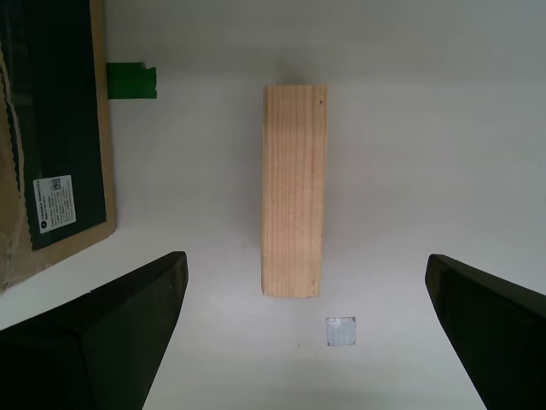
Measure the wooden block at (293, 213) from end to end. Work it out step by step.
True size: about 12.3 cm
Endpoints: (292, 297), (296, 86)
Size in pixels = sqrt((296 - 292)^2 + (297 - 86)^2) = 211 px
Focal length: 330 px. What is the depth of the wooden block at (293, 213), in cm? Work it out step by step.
Distance = focal length * true size / size in pixels = 330 * 12.3 / 211 = 19.2 cm
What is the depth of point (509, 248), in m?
0.253
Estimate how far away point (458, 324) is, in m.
0.089
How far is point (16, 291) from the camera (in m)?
0.281
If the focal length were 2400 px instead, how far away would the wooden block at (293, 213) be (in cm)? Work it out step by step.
Distance = focal length * true size / size in pixels = 2400 * 12.3 / 211 = 139.9 cm
